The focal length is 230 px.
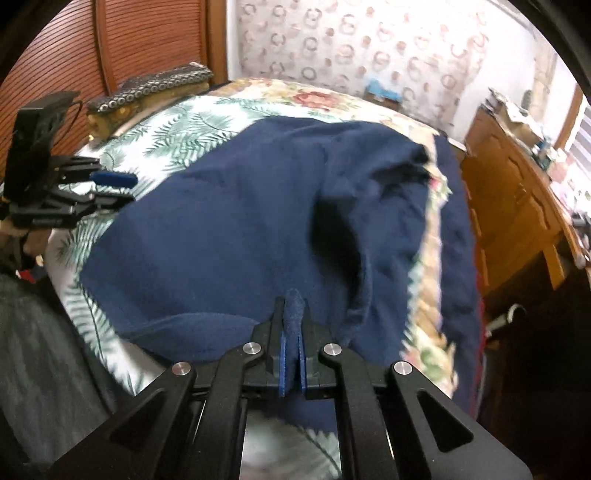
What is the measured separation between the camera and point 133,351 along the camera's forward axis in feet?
0.44

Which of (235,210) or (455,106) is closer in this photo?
(235,210)

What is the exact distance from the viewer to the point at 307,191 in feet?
0.60

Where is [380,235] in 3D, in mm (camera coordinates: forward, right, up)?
(188, 81, 8)

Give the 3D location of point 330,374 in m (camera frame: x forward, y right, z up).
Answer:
(0.068, 0.014, -0.045)

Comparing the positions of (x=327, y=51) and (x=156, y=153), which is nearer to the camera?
(x=156, y=153)

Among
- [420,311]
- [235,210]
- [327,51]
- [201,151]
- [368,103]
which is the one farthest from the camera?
[327,51]

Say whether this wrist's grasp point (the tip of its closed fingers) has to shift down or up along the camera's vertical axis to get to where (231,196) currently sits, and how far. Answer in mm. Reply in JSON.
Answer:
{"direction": "up", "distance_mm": 77}

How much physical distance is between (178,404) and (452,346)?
52.9cm

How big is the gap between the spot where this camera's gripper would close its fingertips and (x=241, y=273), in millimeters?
43

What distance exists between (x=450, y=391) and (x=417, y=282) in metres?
0.36

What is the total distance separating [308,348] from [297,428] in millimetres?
90

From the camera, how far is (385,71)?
1376mm

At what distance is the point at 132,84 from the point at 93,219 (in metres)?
0.37

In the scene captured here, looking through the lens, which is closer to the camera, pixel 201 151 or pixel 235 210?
pixel 235 210

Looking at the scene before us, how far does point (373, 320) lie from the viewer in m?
0.15

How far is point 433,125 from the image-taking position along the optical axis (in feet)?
4.94

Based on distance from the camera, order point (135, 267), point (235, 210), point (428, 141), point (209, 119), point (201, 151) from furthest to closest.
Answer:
point (428, 141) → point (209, 119) → point (201, 151) → point (235, 210) → point (135, 267)

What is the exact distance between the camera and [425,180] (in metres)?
0.24

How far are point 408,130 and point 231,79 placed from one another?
6.358ft

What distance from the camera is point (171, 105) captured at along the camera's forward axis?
0.41 meters

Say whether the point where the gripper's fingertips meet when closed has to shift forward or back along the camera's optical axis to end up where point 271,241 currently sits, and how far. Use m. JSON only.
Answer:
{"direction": "forward", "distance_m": 0.035}

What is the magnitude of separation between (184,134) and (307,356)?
1.223ft

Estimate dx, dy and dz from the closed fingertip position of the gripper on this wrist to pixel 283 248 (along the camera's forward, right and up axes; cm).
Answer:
(3.1, -0.5, 3.4)

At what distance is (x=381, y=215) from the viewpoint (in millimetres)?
198

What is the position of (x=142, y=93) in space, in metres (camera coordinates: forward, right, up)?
(0.317, -0.299, 0.310)

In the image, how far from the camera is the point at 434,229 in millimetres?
563
